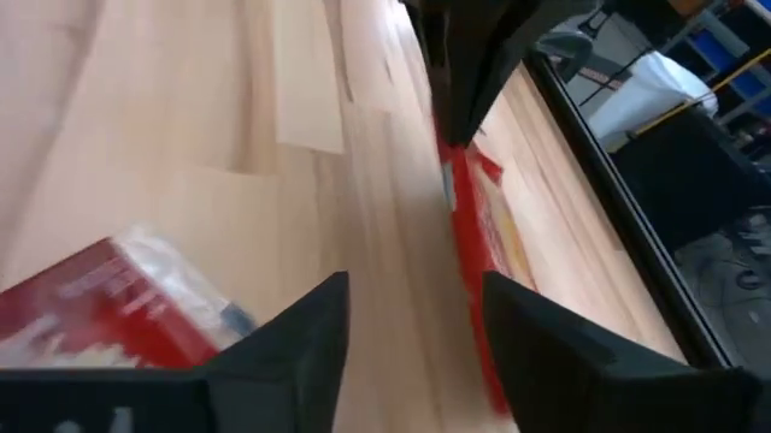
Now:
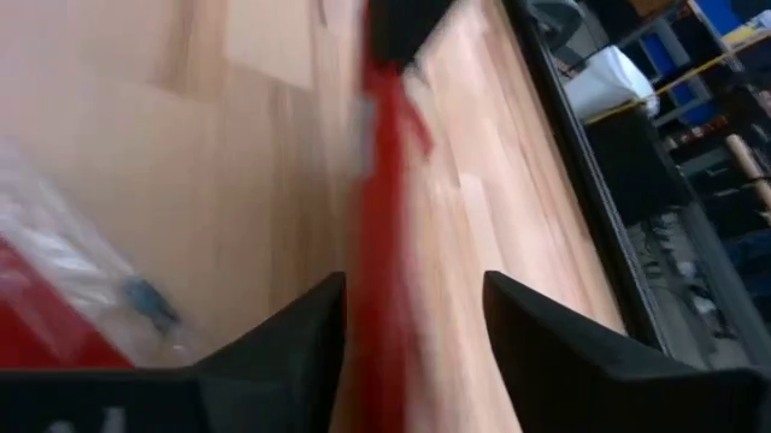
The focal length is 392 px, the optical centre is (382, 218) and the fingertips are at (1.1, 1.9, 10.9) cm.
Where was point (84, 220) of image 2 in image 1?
[195, 268]
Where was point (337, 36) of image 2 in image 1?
[362, 108]
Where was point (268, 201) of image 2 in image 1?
[318, 242]
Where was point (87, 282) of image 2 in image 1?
[201, 310]
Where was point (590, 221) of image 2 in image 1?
[624, 235]
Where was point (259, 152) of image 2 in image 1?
[308, 207]
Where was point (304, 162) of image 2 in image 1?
[342, 211]
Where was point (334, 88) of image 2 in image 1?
[362, 148]
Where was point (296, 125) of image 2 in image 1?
[334, 183]
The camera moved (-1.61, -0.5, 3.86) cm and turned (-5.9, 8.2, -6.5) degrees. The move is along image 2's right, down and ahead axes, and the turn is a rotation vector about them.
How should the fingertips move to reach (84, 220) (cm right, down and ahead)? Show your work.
Same point in image 1: (195, 268)
Lens distortion: small
Corrected for the turn = (195, 268) rotated by (5.9, -8.2, 6.5) degrees = (119, 203)
Shift in x = 119 - 84 = 35 px
Pixels from centre = 119 - 382 = -263 px
Depth = (focal length × move right - pixels from centre × move ahead) / shift = (392 × (-1.61) - (-263) × 3.86) / 35 = (-631.12 - (-1015.18)) / 35 = 384.06 / 35 = 11.0 cm
Right of the camera = (x - centre x) × depth / focal length = (84 - 382) × 11.0 / 392 = -8.4 cm
Down from the camera = (y - centre y) × depth / focal length = (220 - 218) × 11.0 / 392 = 0.1 cm
Offset = (right, down, depth) - fingertips = (-8.4, 0.1, 11.0) - (1.1, 1.9, 10.9) = (-9.5, -1.8, 0.1) cm
Between the fingers? no
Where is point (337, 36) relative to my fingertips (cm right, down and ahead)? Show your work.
Same point in image 1: (362, 108)
Lens distortion: small
Corrected for the turn = (362, 108) rotated by (5.9, -8.2, 6.5) degrees = (319, 56)
Shift in y = 56 - 36 = 20 px
Pixels from centre = 56 - 218 = -162 px
Depth = (focal length × move down - pixels from centre × move ahead) / shift = (392 × (-0.5) - (-162) × 3.86) / 20 = (-196 - (-625.32)) / 20 = 429.32 / 20 = 21.5 cm
Right of the camera = (x - centre x) × depth / focal length = (337 - 382) × 21.5 / 392 = -2.5 cm
Down from the camera = (y - centre y) × depth / focal length = (36 - 218) × 21.5 / 392 = -10.0 cm
Offset = (right, down, depth) - fingertips = (-2.5, -10.0, 21.5) - (1.1, 1.9, 10.9) = (-3.6, -11.9, 10.6) cm
Between the fingers? no
